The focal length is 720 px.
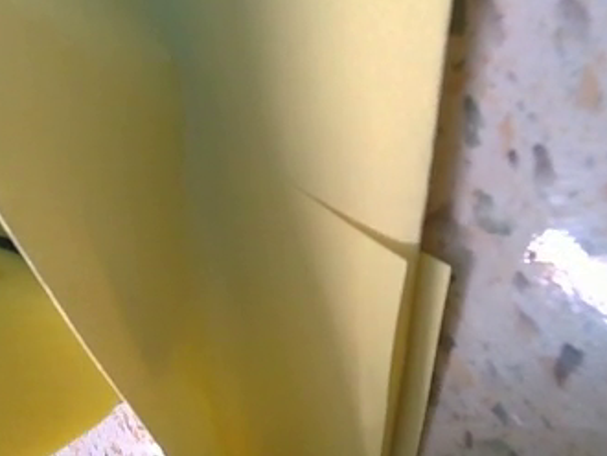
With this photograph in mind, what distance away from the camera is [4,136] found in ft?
0.227

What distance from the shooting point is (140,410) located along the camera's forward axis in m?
0.075

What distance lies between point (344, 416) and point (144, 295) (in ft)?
0.083

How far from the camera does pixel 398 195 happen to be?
0.210 ft

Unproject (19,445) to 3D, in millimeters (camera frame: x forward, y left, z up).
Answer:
(70, 29, -22)

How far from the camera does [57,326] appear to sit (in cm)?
7.0

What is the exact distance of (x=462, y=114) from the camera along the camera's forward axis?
6.1 cm

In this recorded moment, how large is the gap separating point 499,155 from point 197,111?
3.4 centimetres

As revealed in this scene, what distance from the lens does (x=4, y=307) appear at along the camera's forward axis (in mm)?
66

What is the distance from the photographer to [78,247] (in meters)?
0.072

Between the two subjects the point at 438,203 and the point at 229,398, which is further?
the point at 229,398

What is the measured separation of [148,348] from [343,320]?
0.072 feet

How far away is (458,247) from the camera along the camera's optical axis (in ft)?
0.207

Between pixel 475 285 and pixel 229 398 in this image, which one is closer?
pixel 475 285

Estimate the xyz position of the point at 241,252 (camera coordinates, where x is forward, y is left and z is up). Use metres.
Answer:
(0.079, 0.007, -0.003)

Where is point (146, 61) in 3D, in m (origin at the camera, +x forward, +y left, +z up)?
(0.079, 0.017, 0.018)

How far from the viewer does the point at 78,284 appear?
0.072 metres

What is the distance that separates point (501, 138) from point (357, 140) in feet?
0.042

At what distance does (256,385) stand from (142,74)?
3.7 cm
